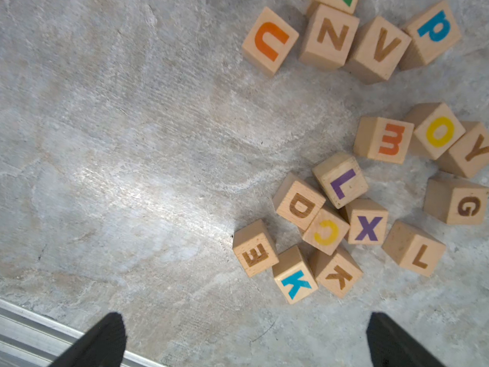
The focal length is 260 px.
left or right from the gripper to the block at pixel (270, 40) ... right
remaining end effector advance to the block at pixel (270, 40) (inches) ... 5
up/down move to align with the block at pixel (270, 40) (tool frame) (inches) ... 4 up
